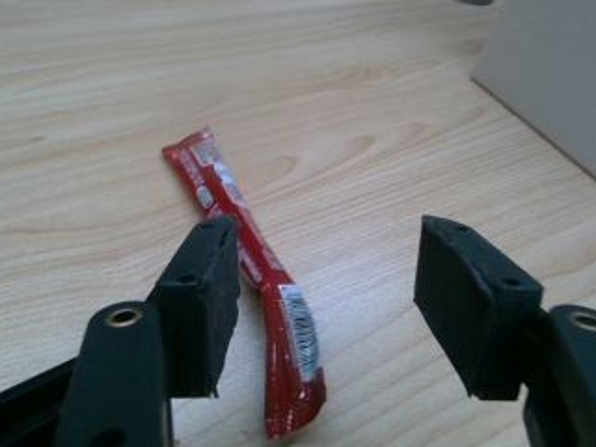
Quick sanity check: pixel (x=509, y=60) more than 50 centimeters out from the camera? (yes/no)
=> no
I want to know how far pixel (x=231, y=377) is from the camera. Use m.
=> 0.140 meters
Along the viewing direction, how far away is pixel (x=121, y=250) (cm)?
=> 16.8 centimeters
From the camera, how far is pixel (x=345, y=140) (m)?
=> 0.227 meters
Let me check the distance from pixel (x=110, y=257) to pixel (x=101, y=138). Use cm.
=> 7.9 centimeters
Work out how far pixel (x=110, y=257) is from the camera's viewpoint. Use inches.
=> 6.5 inches
